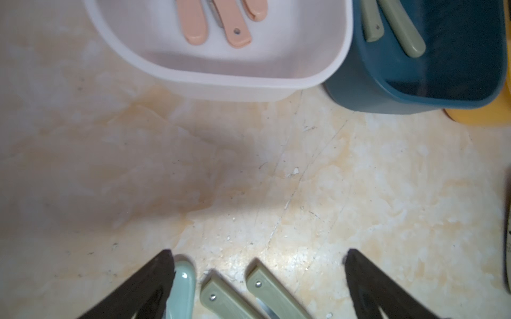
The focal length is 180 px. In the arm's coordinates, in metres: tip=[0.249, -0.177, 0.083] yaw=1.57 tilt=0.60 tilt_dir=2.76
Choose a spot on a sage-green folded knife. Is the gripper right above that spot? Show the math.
Sage-green folded knife: pixel (218, 299)
Where the gripper would land: (238, 221)
Offset right in the picture ≈ -0.018 m
Offset up in the picture ≈ -0.058 m
Picture right, in the arm's axes = (cos(yaw), sin(yaw)) = (cos(1.57), sin(1.57)) = (0.001, 1.000)
Picture up, in the arm's axes = (-sin(yaw), cos(yaw)) = (-1.000, 0.001)
Move = offset right × picture right + offset up × picture up = -0.018 × (0.001, 1.000) + (-0.058) × (-1.000, 0.001) = (0.058, -0.018) m
Target = tip + move = (0.249, -0.177) + (0.058, -0.018) = (0.307, -0.195) m
Distance to move = √(0.058² + (-0.018)²) = 0.061 m
Lined up (within 0.02 m)? 0.061 ≥ 0.02, so no
